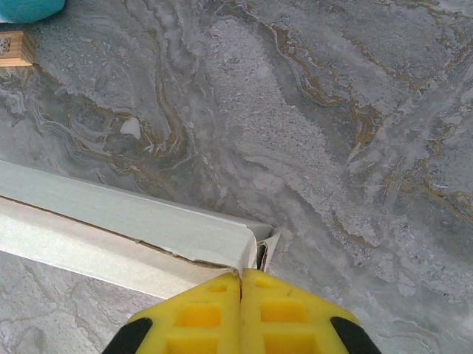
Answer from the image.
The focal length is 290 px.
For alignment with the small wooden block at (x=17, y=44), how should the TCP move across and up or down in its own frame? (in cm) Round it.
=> 22 centimetres left and 7 centimetres up
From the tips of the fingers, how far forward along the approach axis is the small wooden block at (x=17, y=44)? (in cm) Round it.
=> 24 centimetres
